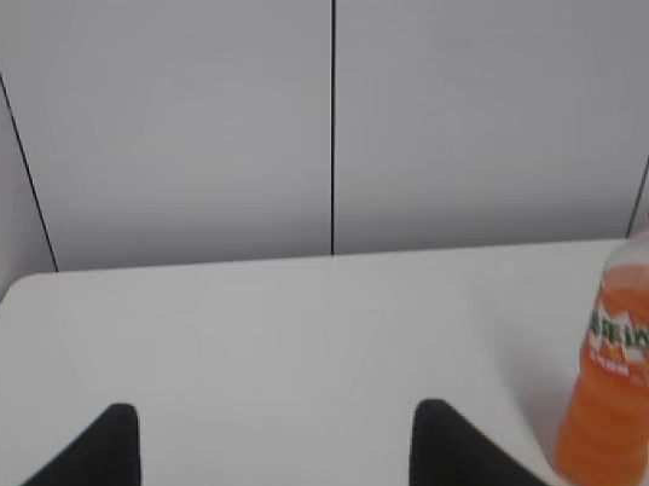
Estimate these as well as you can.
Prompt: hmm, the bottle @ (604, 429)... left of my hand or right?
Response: right

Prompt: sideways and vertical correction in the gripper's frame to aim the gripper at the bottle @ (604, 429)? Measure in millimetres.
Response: right by 234 millimetres and down by 177 millimetres

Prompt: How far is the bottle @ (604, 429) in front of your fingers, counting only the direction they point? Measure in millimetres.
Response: 252 millimetres

